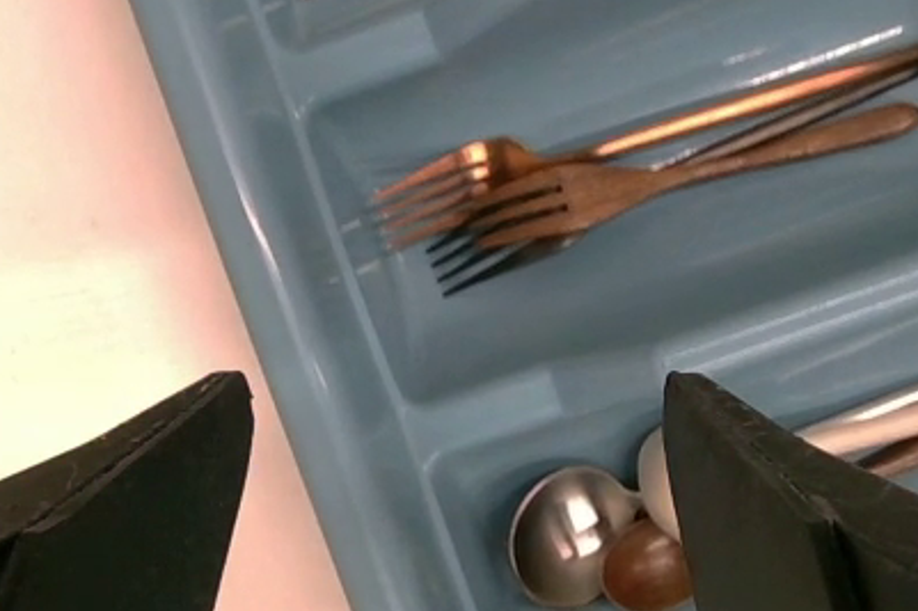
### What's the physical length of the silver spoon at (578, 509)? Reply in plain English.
Roughly 0.051 m at its longest.

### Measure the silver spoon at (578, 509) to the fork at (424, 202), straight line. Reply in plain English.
The distance is about 0.122 m.

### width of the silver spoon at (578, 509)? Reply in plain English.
Approximately 0.035 m.

